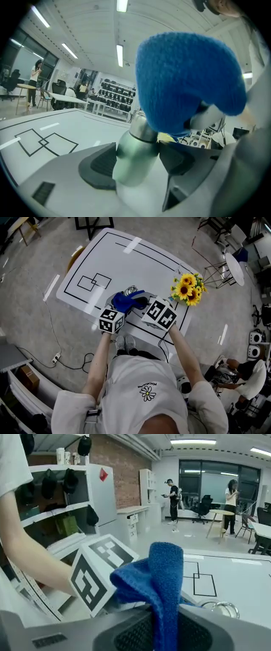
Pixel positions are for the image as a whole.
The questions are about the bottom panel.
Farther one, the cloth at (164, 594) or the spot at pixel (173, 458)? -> the spot at pixel (173, 458)
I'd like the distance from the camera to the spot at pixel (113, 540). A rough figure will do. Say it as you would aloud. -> seventeen centimetres
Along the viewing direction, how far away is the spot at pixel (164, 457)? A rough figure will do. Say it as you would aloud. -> three hundred seventy-seven centimetres
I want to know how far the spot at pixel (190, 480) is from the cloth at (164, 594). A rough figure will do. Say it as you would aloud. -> four hundred ninety-five centimetres
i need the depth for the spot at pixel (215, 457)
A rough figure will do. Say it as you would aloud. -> two hundred eighty-four centimetres
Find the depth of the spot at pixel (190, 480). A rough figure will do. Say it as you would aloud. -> three hundred seventy-four centimetres
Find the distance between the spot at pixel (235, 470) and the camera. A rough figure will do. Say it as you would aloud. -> two hundred sixty-seven centimetres
